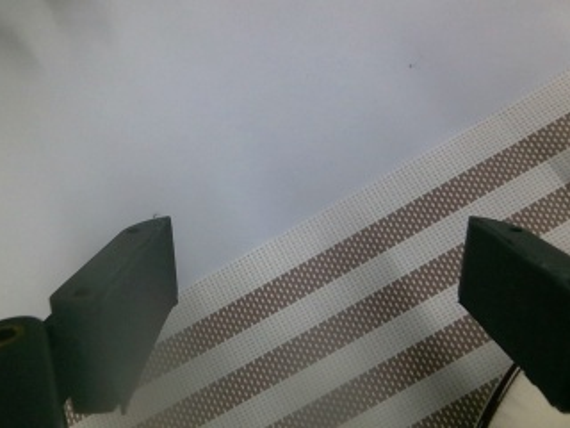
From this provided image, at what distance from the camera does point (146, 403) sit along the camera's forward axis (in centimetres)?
14.7

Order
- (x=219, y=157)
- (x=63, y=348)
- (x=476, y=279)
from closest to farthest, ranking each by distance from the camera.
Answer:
(x=63, y=348)
(x=476, y=279)
(x=219, y=157)

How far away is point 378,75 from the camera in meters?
0.162

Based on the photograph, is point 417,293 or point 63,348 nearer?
point 63,348

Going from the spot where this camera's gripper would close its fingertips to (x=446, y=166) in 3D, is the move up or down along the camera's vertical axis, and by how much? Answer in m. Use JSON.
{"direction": "up", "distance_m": 0.025}

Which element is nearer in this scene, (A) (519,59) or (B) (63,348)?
(B) (63,348)

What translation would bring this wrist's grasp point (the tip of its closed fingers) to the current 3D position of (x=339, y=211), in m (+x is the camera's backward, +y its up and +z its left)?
(-0.041, 0.007, -0.013)

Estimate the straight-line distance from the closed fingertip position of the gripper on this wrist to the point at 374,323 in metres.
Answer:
0.053

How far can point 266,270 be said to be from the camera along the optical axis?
15.2cm

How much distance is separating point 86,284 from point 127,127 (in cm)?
12.0

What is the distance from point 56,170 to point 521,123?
0.645 feet

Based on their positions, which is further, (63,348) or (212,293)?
(212,293)

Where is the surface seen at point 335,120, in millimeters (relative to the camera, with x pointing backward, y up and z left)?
(-161, 39, -21)

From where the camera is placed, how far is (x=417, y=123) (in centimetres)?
15.7

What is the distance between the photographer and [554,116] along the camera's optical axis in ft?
0.492

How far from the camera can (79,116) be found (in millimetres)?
175

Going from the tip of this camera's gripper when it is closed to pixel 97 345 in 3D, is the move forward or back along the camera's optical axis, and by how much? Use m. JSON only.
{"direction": "back", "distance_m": 0.048}

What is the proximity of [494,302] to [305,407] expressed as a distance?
8.6cm

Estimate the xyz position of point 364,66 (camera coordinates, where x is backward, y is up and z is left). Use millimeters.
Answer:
(-164, 62, -34)

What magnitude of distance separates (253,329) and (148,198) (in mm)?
70

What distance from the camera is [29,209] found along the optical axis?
16.9cm

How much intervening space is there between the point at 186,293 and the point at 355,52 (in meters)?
0.123

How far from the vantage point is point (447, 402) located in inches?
5.35

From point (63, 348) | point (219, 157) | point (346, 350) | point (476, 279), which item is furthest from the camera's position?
point (219, 157)

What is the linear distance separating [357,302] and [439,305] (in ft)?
0.098

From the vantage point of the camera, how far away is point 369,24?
0.550 ft

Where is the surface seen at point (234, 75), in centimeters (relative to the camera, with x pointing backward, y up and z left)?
(-17.0, 6.1, 2.2)
